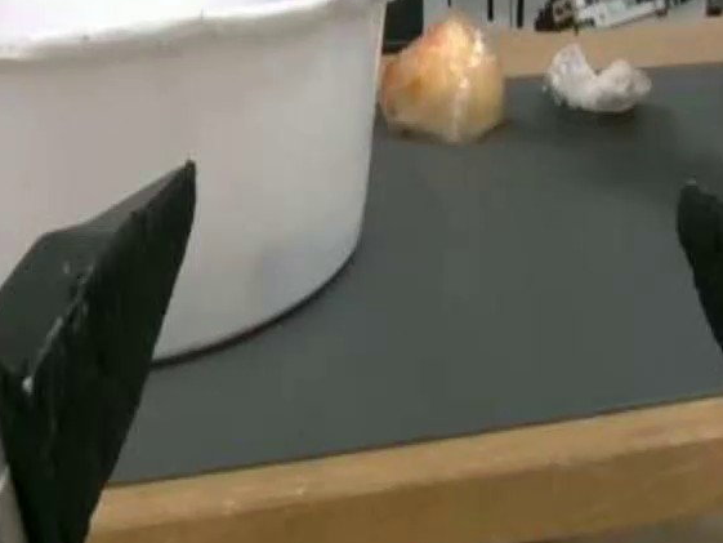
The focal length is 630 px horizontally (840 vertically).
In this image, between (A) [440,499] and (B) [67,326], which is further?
(A) [440,499]

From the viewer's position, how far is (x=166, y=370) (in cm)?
24.4

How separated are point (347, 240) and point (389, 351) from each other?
51 mm

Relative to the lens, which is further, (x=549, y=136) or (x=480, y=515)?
(x=549, y=136)

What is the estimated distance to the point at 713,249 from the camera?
0.115 metres

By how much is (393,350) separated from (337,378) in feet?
0.082

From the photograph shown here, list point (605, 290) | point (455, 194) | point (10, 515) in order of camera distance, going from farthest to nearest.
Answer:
point (455, 194) > point (605, 290) > point (10, 515)

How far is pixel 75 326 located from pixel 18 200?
128 millimetres

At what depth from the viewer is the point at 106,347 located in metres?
0.099

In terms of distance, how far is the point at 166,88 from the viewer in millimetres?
190

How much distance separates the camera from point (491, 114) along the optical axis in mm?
417

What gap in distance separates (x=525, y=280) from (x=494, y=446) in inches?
3.36

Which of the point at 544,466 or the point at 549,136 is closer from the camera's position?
the point at 544,466

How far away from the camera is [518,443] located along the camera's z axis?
8.43 inches

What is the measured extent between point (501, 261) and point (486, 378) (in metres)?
0.073

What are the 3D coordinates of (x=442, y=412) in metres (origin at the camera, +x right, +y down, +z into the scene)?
(0.029, 0.037, 0.223)

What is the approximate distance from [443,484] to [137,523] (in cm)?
9.7

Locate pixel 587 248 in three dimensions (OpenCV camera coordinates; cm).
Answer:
(11.0, -0.9, 30.0)

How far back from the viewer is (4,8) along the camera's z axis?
0.330 meters

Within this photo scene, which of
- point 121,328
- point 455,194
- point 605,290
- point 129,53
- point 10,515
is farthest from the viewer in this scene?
point 455,194

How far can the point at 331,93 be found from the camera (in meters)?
0.232

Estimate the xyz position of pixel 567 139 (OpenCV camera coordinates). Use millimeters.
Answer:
(141, -68, 419)

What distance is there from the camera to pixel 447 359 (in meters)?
0.243
